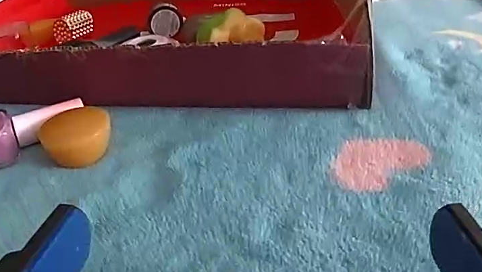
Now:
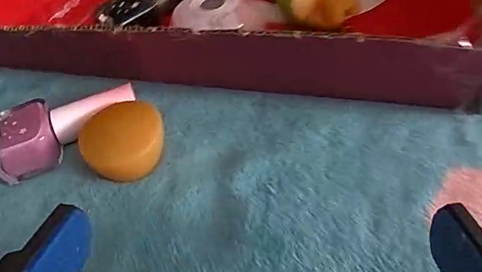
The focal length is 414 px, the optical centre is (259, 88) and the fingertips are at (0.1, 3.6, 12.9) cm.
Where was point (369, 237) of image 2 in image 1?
[285, 184]
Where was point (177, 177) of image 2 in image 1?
[122, 161]
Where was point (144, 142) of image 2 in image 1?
[93, 133]
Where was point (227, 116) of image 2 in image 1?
[160, 122]
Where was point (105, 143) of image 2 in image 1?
[60, 136]
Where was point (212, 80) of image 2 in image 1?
[147, 99]
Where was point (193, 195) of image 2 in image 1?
[136, 171]
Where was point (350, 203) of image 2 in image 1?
[266, 165]
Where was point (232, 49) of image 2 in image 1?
[166, 62]
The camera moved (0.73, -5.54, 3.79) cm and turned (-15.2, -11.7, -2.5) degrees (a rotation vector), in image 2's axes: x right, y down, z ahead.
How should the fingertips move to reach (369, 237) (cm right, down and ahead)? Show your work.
In image 1: (285, 184)
Lens distortion: significant, but it mostly cancels in the depth
Without the rotation = (285, 184) rotated by (15.2, 11.7, 2.5) degrees = (369, 76)
Shift in y = 76 - 237 = -161 px
Pixels from centre = 76 - 88 = -12 px
Depth = (focal length * move down - pixels from centre * move ahead) / shift = (414 * (-5.54) - (-12) * 3.79) / (-161) = (-2293.56 - (-45.48)) / (-161) = -2248.08 / (-161) = 14.0 cm
Right of the camera ≈ 4.0 cm
Down from the camera ≈ 5.3 cm
From the fingertips = (right, down, depth) - fingertips = (4.0, 5.3, 14.0) - (0.1, 3.6, 12.9) = (3.9, 1.7, 1.1) cm
Between the fingers? no
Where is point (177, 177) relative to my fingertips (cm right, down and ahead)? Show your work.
In image 1: (122, 161)
Lens distortion: small
Without the rotation = (122, 161) rotated by (15.2, 11.7, 2.5) degrees = (212, 45)
Shift in y = 45 - 177 = -132 px
Pixels from centre = 45 - 88 = -43 px
Depth = (focal length * move down - pixels from centre * move ahead) / shift = (414 * (-5.54) - (-43) * 3.79) / (-132) = (-2293.56 - (-162.97)) / (-132) = -2130.59 / (-132) = 16.1 cm
Right of the camera = (x - centre x) * depth / focal length = (177 - 259) * 16.1 / 414 = -3.2 cm
Down from the camera = (y - centre y) * depth / focal length = (177 - 88) * 16.1 / 414 = 3.5 cm
From the fingertips = (right, down, depth) - fingertips = (-3.2, 3.5, 16.1) - (0.1, 3.6, 12.9) = (-3.3, -0.1, 3.2) cm
Between the fingers? no
